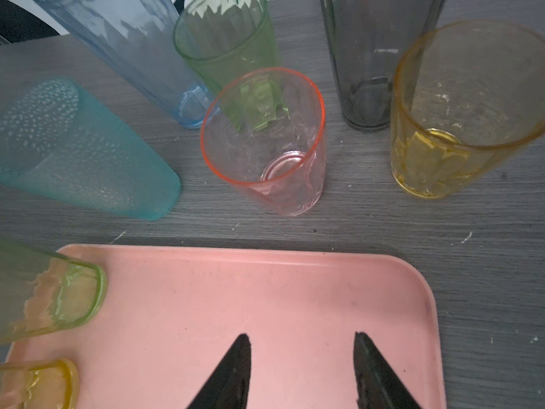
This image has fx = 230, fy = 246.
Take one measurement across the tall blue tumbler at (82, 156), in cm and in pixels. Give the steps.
Real size ≈ 7.4 cm
Edge pixels: (70, 203), (98, 101)
Size in the image = √((98 - 70)² + (203 - 101)²) = 106 px
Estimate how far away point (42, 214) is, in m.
0.29
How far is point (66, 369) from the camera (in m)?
0.21
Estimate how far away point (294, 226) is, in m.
0.22
